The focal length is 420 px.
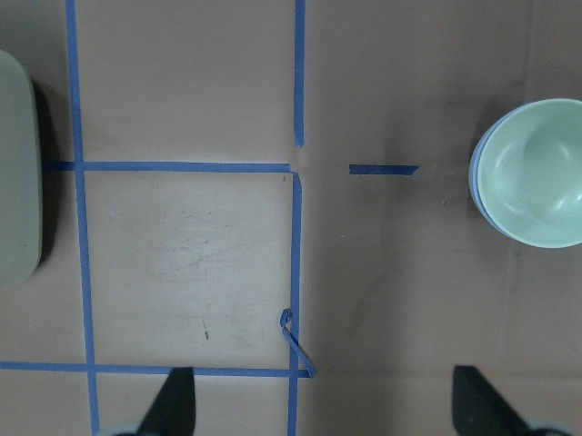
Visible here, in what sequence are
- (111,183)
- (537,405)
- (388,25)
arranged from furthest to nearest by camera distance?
(537,405), (111,183), (388,25)

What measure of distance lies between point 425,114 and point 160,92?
0.922ft

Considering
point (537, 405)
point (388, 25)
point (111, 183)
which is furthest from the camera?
point (537, 405)

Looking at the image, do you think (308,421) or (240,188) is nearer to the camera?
(240,188)

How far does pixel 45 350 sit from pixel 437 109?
52.4cm

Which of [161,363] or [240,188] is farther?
[161,363]

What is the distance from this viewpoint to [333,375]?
1.615ft

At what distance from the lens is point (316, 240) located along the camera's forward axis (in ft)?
1.532

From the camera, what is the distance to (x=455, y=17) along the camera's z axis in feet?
1.407

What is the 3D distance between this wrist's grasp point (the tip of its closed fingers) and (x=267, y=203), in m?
0.313

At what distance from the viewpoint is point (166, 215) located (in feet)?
1.526

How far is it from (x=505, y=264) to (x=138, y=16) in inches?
18.72

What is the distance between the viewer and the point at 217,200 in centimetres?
46.1

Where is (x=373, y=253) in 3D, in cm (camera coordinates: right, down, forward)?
(8.7, 4.1, 46.8)

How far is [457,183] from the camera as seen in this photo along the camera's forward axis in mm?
456

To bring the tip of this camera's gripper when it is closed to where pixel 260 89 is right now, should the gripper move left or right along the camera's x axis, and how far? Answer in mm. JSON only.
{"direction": "left", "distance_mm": 48}

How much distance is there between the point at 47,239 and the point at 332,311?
33.1cm

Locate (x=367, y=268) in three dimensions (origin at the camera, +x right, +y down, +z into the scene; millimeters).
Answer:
(82, 57, 471)

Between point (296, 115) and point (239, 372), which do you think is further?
point (239, 372)

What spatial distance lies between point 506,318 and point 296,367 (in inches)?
9.67

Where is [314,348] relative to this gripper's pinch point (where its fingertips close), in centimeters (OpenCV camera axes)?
(1.0, 9.3, 32.7)

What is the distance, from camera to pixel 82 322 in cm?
48.8

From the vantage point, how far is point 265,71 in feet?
1.444

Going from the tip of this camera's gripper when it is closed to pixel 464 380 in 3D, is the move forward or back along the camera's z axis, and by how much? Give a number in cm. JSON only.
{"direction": "back", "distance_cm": 2.5}

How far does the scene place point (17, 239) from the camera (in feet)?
1.499

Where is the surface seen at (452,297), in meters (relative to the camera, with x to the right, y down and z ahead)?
(0.178, 0.091, 0.475)

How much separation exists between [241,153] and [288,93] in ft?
0.268
